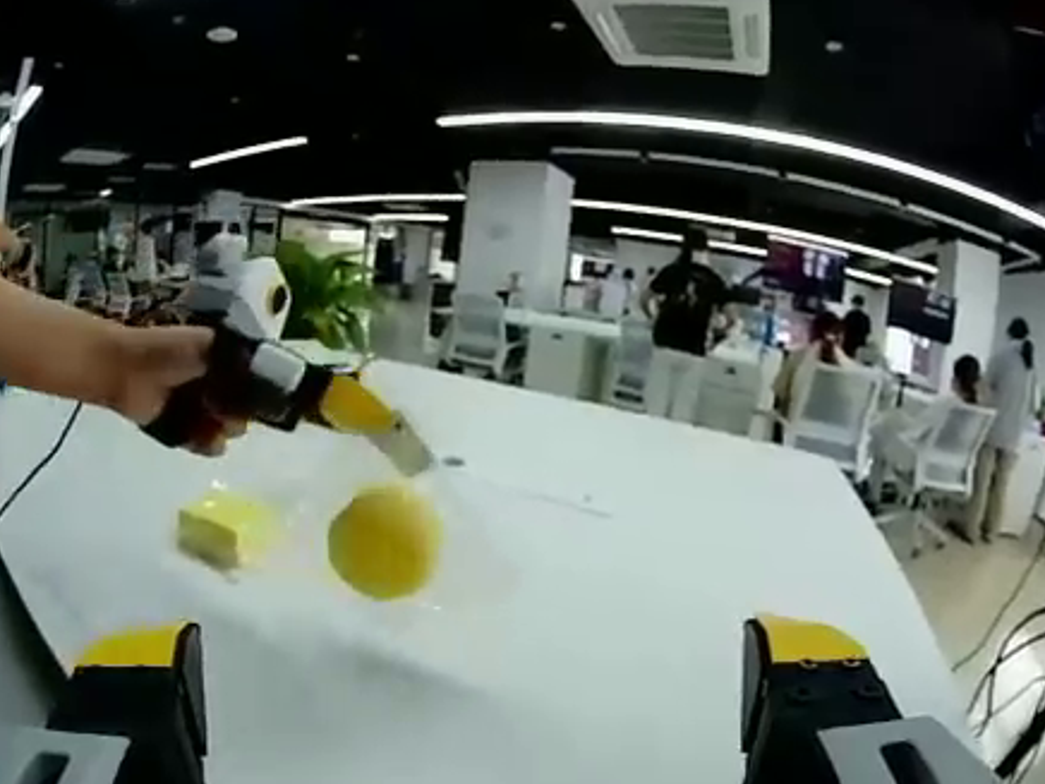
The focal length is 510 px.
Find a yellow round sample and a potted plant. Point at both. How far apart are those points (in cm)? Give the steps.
Yellow round sample: pixel (384, 535), depth ≈ 28.0 cm
Potted plant: pixel (331, 288), depth ≈ 94.9 cm
Difference in the image plane ≈ 37.6 cm
Depth difference = 94.9 − 28.0 = 66.9 cm
Distance = √(difference in the image plane² + depth difference²) = √(37.6² + 66.9²) = 76.7 cm
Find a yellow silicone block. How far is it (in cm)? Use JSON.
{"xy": [224, 528], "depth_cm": 42.7}
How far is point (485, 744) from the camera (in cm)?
27.6
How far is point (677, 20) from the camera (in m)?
1.805
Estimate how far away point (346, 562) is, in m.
0.277
